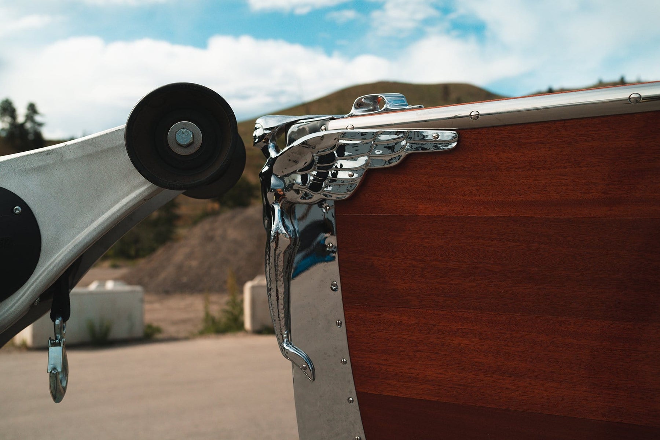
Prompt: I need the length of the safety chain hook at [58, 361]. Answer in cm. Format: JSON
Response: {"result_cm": 11.6}

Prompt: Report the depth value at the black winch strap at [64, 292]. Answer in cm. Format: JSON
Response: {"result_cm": 100.2}

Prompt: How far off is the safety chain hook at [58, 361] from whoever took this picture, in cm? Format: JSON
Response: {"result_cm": 95.4}

